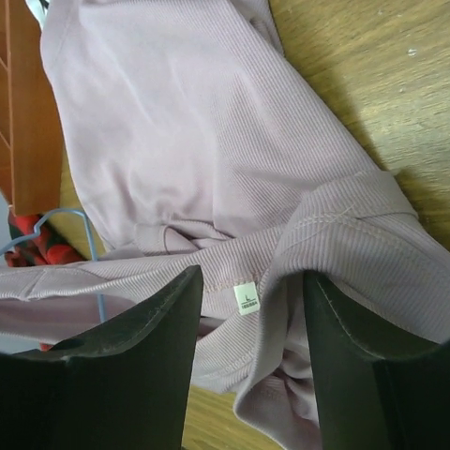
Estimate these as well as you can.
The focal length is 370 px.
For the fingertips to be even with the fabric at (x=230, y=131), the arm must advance 7.4 centimetres.
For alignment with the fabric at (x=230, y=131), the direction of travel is left.
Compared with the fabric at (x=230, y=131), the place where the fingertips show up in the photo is lower.
